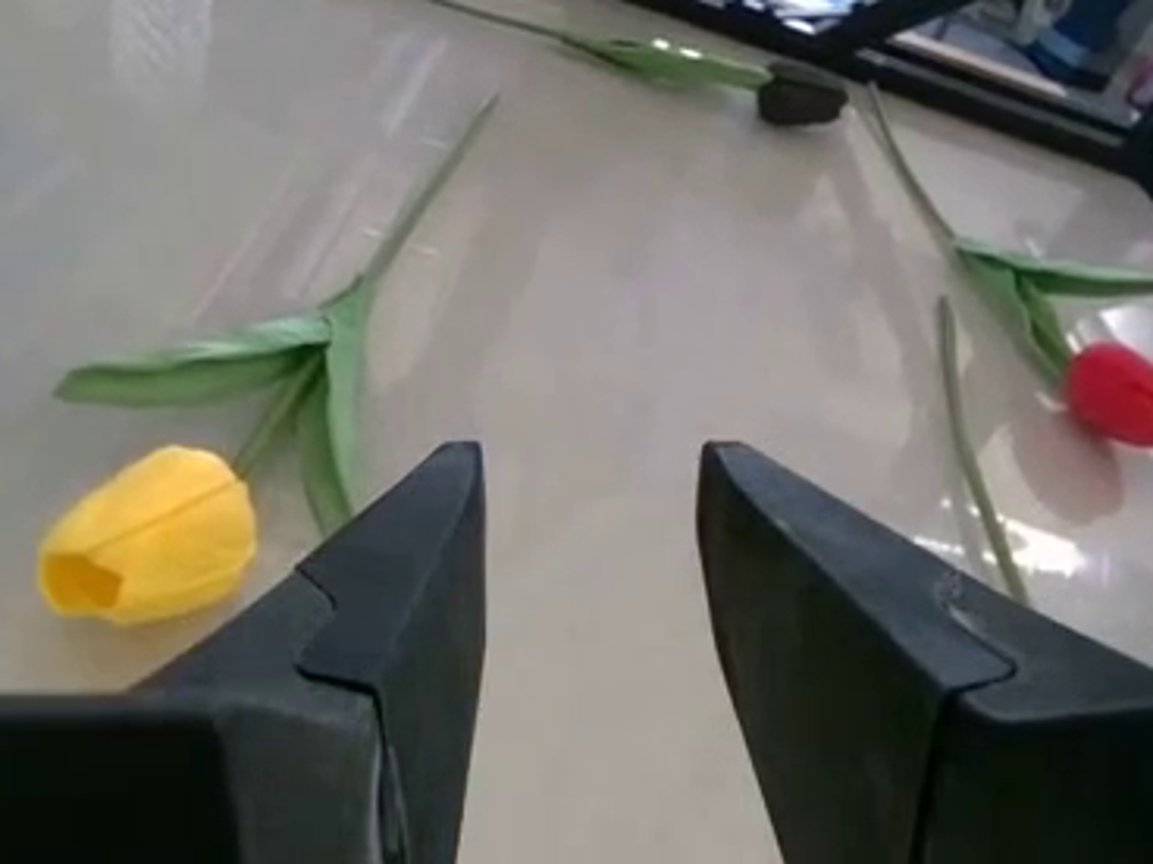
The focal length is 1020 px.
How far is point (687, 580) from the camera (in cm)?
26.5
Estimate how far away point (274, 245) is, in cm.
33.2
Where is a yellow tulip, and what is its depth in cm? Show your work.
Location: (151, 546)
Edge pixels: (50, 602), (247, 492)
Apparent span = sqrt((247 - 50)^2 + (602 - 492)^2) = 226 px
Real span ≈ 4.2 cm
Depth = focal length * real span / apparent span = 1020 * 4.2 / 226 = 19.0 cm
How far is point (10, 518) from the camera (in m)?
0.223
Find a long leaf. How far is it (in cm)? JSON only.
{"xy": [220, 367], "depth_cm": 25.0}
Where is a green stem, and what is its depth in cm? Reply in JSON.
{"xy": [944, 308], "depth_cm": 43.0}
